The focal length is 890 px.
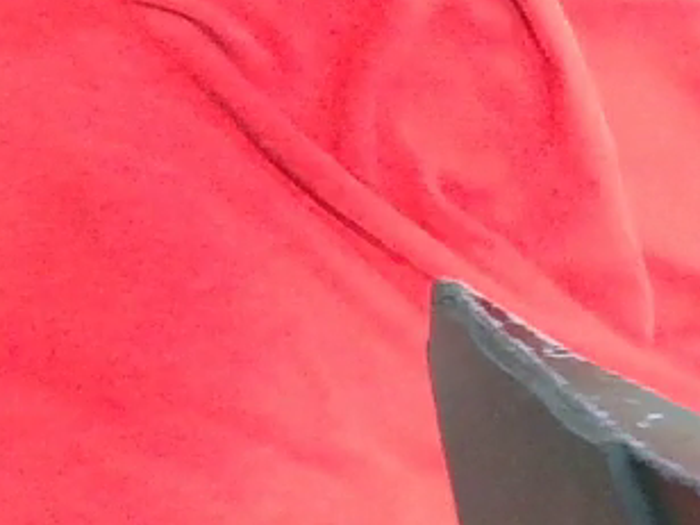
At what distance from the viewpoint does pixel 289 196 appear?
11.77 inches

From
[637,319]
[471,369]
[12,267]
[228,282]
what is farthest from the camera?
[637,319]

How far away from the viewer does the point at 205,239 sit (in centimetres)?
28.7

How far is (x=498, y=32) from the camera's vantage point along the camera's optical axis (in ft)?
1.06

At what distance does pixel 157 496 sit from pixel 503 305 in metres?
0.15

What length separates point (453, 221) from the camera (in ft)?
1.10

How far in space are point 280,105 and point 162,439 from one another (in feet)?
0.39

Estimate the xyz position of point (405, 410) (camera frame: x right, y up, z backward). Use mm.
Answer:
(20, -55, -348)

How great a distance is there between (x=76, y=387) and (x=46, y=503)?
0.04 m

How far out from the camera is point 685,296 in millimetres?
414

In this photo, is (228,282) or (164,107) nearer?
(164,107)

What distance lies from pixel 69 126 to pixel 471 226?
15.7 centimetres

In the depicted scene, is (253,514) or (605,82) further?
(605,82)

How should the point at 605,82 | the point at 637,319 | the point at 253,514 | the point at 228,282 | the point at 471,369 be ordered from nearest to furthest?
the point at 471,369, the point at 228,282, the point at 253,514, the point at 605,82, the point at 637,319

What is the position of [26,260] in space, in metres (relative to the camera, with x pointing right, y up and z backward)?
(-0.097, 0.000, -0.257)

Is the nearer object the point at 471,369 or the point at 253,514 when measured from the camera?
the point at 471,369

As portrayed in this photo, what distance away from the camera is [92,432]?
0.28 m

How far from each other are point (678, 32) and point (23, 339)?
11.07 inches

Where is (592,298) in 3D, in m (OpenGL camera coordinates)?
(0.098, -0.014, -0.382)

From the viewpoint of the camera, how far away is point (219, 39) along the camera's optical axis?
10.74 inches

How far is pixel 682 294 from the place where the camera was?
0.41 metres

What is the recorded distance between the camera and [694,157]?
395 millimetres

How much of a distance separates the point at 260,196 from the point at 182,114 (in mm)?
39
